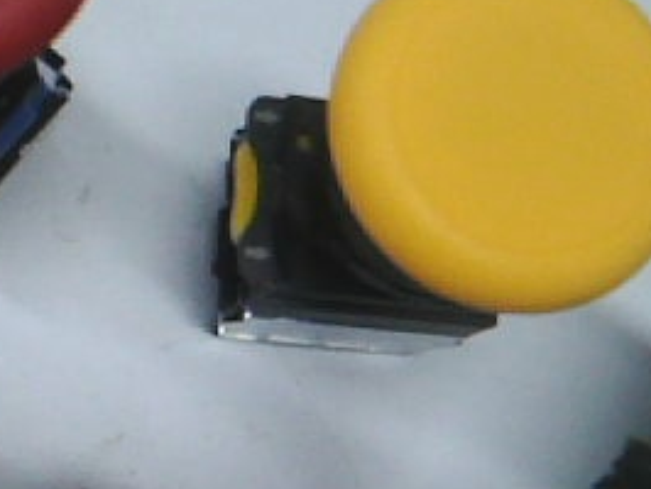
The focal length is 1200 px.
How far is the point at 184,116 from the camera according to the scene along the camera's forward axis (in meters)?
0.192

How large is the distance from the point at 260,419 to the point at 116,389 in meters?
0.023

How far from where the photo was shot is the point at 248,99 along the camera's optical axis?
0.196 m

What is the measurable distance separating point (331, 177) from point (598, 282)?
33 millimetres

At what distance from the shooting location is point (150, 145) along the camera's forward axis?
7.46 inches

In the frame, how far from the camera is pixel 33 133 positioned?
0.166 m

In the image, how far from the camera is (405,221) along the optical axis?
118mm

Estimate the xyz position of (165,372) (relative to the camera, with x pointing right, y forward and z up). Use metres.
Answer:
(-0.025, 0.183, -0.020)

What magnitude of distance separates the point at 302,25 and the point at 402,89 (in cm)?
8.5

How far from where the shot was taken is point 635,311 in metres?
0.208

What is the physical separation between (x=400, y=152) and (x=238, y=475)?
0.080m

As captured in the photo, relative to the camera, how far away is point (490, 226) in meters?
0.120

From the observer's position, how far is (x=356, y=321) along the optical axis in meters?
0.162

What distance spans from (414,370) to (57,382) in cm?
5.7

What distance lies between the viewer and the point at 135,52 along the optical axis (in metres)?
0.192

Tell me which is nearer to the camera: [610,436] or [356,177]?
[356,177]

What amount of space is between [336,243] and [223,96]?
0.192 ft

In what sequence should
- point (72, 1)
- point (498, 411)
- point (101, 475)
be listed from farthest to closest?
point (498, 411) > point (101, 475) > point (72, 1)

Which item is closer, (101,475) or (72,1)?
(72,1)

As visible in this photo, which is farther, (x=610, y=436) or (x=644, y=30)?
(x=610, y=436)

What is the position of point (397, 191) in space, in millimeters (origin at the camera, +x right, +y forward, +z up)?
(7, 118, 5)

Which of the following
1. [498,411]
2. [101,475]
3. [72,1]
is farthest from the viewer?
[498,411]

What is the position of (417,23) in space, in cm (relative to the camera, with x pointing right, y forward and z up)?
(0.9, 12.3, 2.2)
